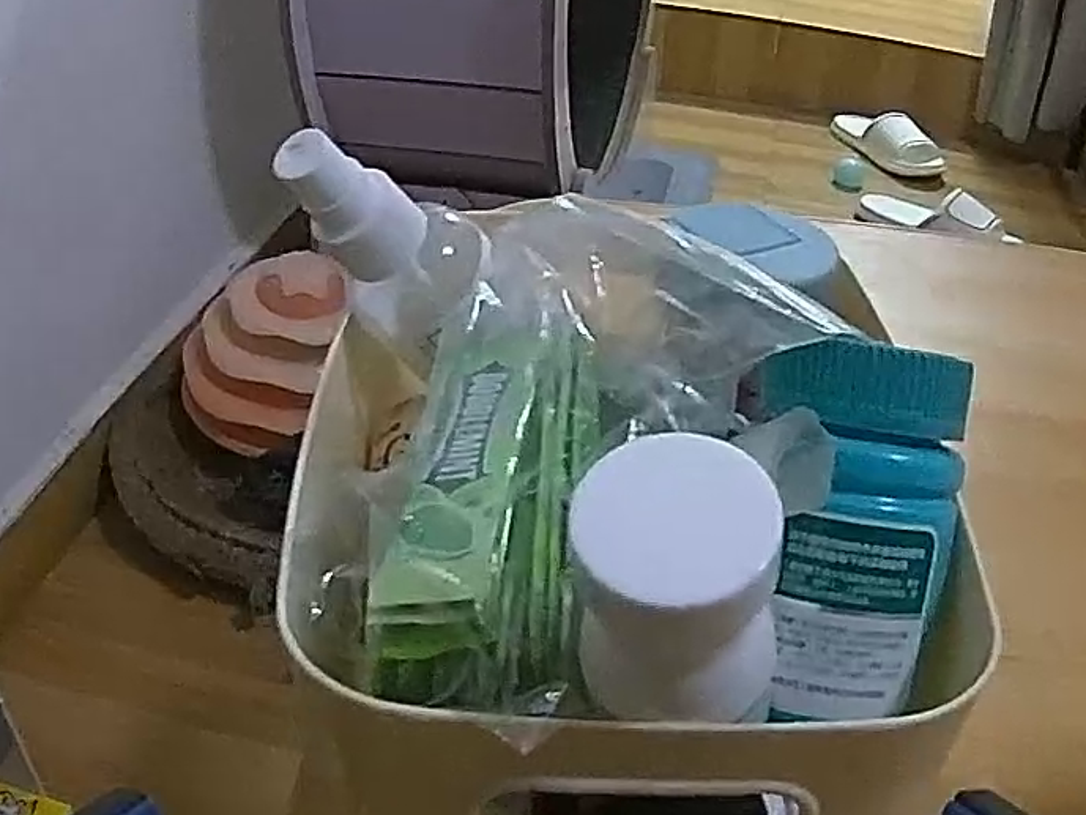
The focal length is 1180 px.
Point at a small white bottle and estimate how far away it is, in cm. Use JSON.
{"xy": [676, 530], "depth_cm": 17.7}
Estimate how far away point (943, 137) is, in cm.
203.9
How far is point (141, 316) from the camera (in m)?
1.171
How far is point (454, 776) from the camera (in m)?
0.214
